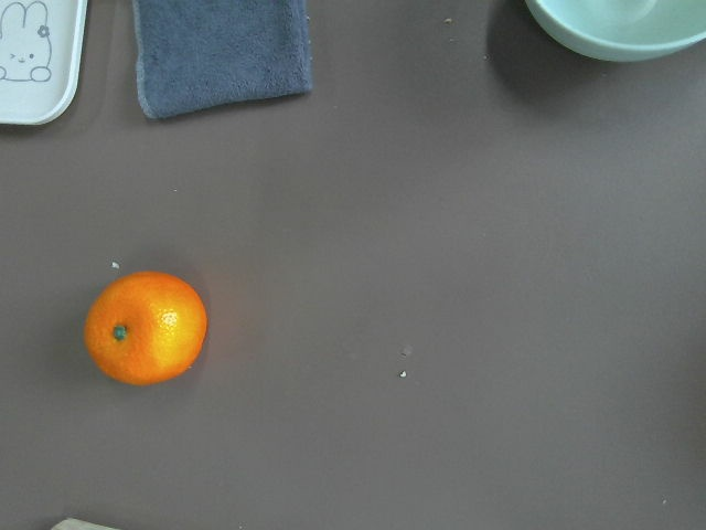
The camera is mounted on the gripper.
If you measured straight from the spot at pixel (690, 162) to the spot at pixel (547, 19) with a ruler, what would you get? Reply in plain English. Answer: The actual distance between the spot at pixel (690, 162) and the spot at pixel (547, 19) is close to 12.5 centimeters.
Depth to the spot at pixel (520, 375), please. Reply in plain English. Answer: Seen from the camera, the spot at pixel (520, 375) lies at a depth of 31.8 centimeters.
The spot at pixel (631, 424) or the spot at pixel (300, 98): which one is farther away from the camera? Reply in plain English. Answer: In this photo, of the spot at pixel (631, 424) and the spot at pixel (300, 98), the more distant one is the spot at pixel (300, 98).
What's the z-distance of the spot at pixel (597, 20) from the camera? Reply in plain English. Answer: In this image, the depth of the spot at pixel (597, 20) is roughly 31.6 centimeters.
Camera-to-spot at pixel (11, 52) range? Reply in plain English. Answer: The camera is separated from the spot at pixel (11, 52) by 39.6 centimeters.
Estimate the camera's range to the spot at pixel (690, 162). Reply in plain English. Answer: The depth of the spot at pixel (690, 162) is 30.7 centimeters.
